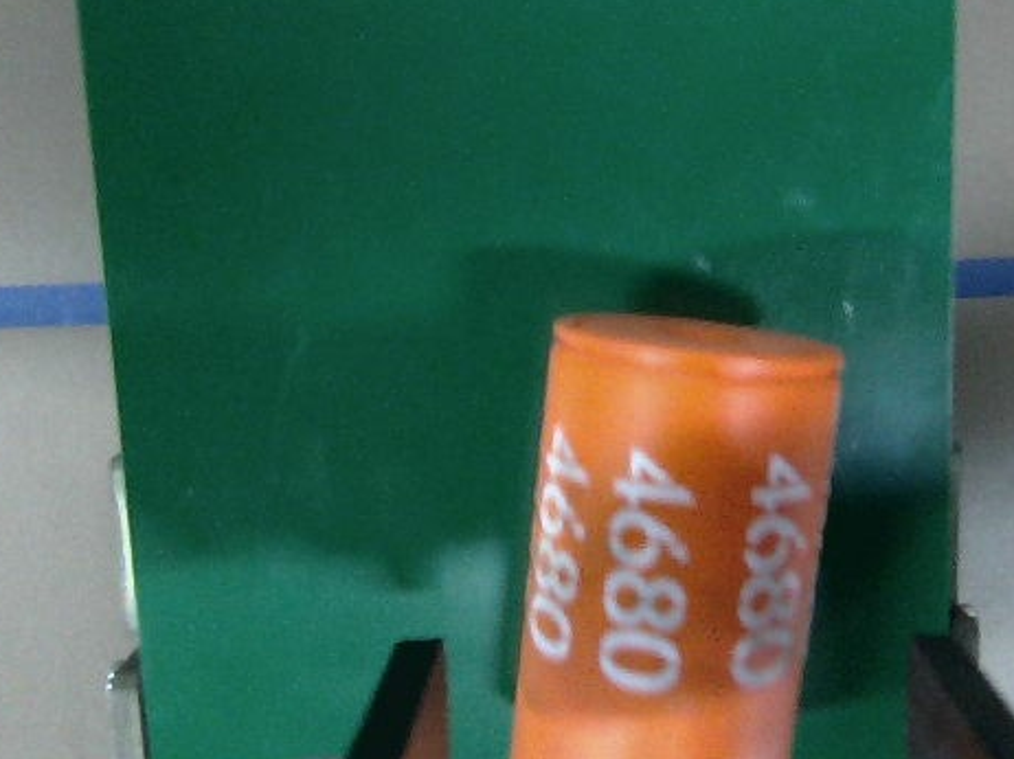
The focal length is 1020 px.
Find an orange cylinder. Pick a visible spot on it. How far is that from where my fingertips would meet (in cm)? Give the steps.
Where the fingertips would meet: pixel (683, 673), depth ≈ 16.0 cm
Orange cylinder: pixel (683, 431), depth ≈ 14.5 cm
Forward = object depth - fingertip depth = 14.5 - 16.0 = -1.5 cm
Right of the fingertips ≈ -0.1 cm
Down from the fingertips ≈ -4.0 cm
Straight-line distance = √(forward² + right² + down²) = √((-1.5)² + (-0.1)² + (-4.0)²) = 4.3 cm
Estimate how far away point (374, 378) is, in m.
0.178
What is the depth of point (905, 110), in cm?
18.0
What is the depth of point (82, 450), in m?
0.249
